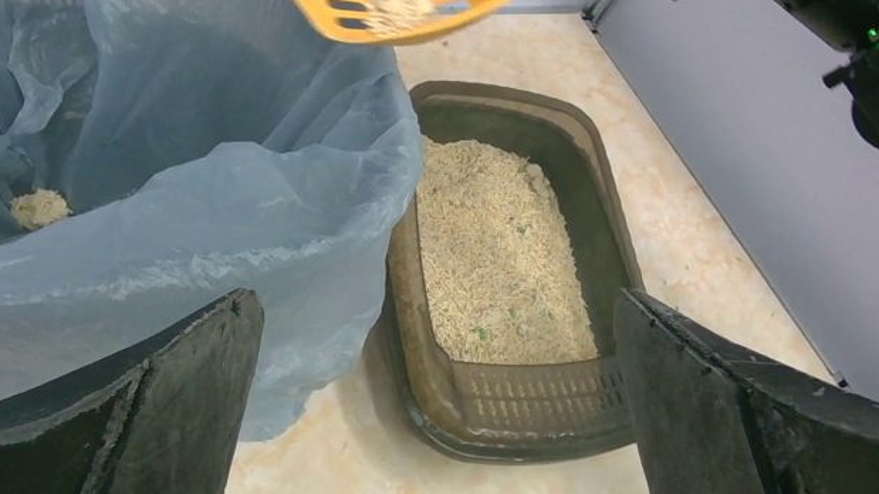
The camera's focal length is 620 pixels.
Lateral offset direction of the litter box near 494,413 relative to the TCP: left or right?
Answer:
Right
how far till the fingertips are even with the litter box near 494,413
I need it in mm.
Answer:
108 mm
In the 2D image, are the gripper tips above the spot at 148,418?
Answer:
Yes
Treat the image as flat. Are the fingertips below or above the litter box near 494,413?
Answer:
Above
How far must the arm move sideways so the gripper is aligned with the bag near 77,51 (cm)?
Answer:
Left: 20.4 cm
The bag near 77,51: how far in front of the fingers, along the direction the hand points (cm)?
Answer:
21.6 cm
